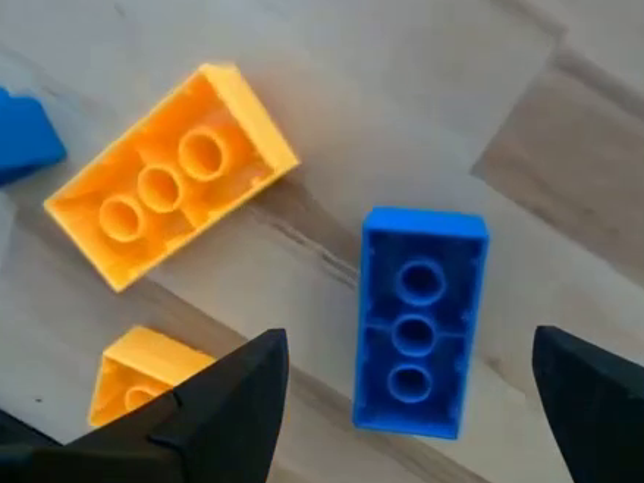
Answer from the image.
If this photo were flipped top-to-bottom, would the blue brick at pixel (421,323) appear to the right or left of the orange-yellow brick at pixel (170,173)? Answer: Right.
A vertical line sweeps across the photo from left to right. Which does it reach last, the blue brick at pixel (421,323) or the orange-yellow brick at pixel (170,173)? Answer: The blue brick.
